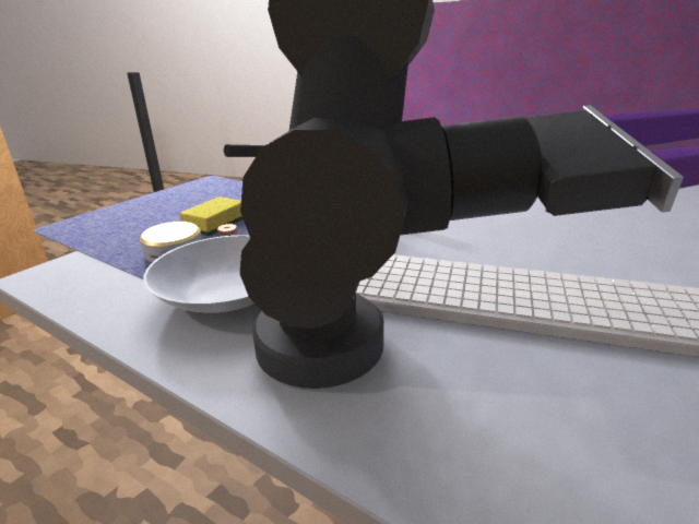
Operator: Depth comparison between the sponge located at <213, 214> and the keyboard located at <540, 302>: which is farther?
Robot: sponge
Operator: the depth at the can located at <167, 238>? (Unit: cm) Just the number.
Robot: 64.8
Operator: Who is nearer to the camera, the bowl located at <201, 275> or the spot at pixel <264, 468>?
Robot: spot at pixel <264, 468>
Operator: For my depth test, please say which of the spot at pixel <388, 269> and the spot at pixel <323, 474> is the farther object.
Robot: spot at pixel <388, 269>
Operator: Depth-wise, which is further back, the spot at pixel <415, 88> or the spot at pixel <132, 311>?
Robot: spot at pixel <415, 88>
